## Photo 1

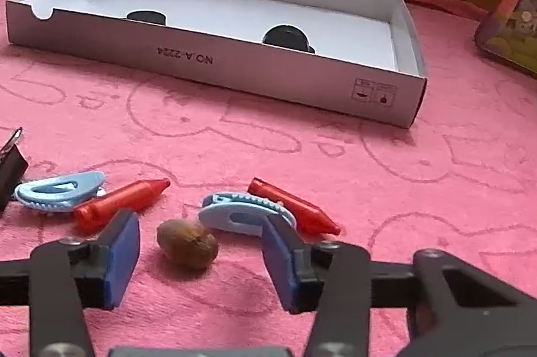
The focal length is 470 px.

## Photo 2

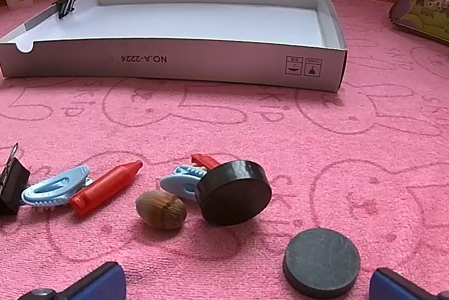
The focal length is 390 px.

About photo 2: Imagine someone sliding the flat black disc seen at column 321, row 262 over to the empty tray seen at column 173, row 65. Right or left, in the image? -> left
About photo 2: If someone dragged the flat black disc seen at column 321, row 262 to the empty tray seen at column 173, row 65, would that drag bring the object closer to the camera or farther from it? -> farther
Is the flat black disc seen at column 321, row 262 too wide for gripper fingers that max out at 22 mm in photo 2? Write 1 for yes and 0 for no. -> 1
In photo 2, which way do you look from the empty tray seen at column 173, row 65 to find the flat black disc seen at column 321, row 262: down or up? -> down
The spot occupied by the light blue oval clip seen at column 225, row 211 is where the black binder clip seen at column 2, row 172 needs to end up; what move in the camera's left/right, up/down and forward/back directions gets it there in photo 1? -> right: 99 mm, then down: 13 mm, then back: 10 mm
